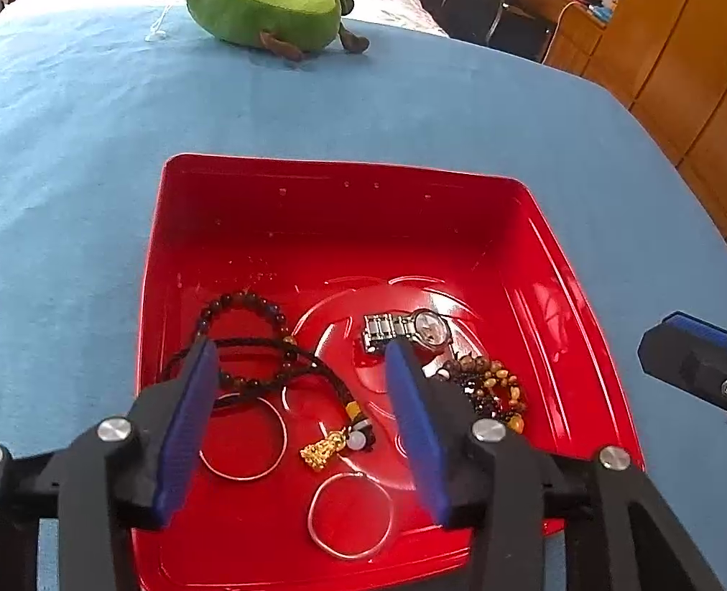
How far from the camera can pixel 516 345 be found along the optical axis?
0.312 meters

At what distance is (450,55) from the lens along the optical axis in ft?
1.882

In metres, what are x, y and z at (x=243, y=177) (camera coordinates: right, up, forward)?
(-0.072, 0.071, 0.254)

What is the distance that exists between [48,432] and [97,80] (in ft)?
1.155

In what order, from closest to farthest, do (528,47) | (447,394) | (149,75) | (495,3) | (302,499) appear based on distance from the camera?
(447,394), (302,499), (149,75), (495,3), (528,47)

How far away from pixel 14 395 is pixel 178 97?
305mm

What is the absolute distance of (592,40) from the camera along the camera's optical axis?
1704 millimetres

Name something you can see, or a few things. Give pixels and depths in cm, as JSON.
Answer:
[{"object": "tray", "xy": [342, 193], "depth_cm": 28.4}]

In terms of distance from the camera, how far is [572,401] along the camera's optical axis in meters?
0.265

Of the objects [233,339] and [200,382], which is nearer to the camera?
[200,382]

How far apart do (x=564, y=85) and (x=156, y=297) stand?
0.737 metres

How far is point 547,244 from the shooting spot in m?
0.291

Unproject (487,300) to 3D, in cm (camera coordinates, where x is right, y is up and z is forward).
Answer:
(9.5, -0.5, 32.9)

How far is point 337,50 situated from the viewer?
48.7 centimetres

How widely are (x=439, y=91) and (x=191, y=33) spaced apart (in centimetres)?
31.3

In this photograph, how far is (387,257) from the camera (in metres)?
0.323

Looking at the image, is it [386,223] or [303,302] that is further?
[386,223]

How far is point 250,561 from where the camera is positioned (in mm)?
188
